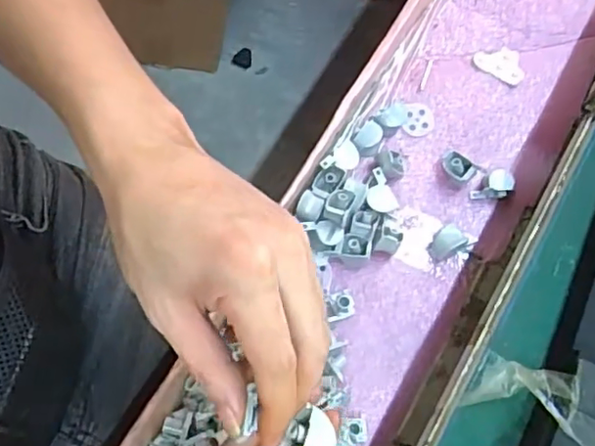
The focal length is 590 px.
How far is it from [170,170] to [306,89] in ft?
3.242

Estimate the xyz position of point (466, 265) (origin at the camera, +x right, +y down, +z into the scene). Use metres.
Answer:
(0.134, 0.034, 0.470)

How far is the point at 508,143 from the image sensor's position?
498 millimetres

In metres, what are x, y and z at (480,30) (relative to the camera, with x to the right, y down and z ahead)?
(0.165, -0.173, 0.533)

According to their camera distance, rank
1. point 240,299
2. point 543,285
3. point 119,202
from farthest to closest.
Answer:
point 543,285, point 119,202, point 240,299

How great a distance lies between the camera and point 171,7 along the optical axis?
0.984 meters

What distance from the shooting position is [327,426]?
29.0 centimetres

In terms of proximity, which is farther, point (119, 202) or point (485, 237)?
point (485, 237)

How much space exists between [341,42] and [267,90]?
0.663 feet

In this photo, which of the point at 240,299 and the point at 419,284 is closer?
the point at 240,299

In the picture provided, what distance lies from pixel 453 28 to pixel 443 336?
0.897 feet

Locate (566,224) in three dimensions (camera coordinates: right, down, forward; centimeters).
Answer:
(17.3, 0.1, 38.1)

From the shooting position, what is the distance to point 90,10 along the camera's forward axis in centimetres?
31.4

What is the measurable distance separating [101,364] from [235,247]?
278mm

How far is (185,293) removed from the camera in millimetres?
260

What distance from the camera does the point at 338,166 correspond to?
45.9cm

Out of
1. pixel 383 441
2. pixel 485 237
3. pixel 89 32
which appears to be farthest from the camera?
pixel 485 237

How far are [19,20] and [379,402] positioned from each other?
0.335 meters

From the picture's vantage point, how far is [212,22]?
1015 millimetres

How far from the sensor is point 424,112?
49.8 centimetres

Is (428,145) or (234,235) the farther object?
(428,145)

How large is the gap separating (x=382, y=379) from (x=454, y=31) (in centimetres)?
31.0

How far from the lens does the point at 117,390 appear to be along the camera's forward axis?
46.9 cm
